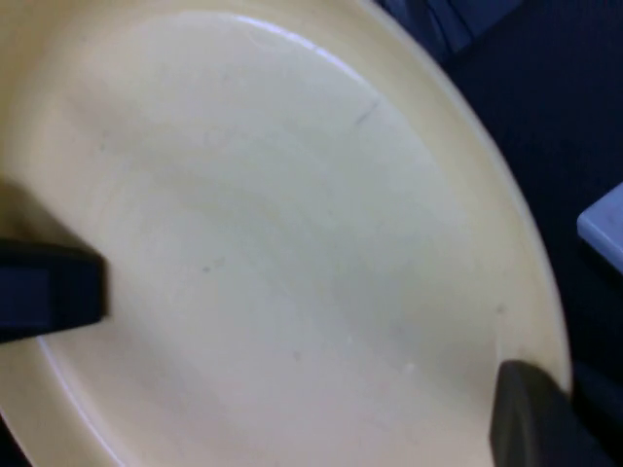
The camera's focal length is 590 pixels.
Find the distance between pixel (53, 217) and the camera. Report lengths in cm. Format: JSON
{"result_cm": 19.2}

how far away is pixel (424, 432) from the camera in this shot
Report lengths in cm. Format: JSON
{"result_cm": 14.3}

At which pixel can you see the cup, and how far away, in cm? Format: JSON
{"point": null, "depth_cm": null}

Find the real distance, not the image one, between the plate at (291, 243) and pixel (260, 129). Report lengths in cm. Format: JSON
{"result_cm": 3.0}

